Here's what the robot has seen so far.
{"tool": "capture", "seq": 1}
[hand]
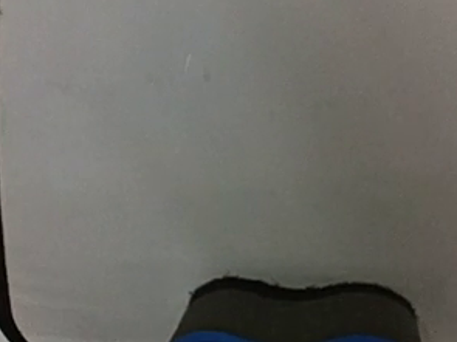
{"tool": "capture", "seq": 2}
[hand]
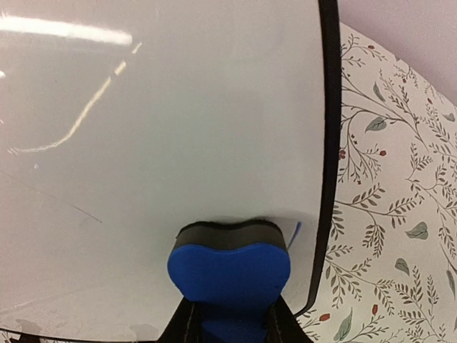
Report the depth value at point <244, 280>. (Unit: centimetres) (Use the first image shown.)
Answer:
9 centimeters
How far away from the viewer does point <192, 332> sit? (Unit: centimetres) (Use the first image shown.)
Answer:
7 centimeters
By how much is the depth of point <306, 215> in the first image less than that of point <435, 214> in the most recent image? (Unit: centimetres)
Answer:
11 centimeters
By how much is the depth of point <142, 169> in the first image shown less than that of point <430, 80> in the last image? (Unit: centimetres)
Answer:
17 centimeters
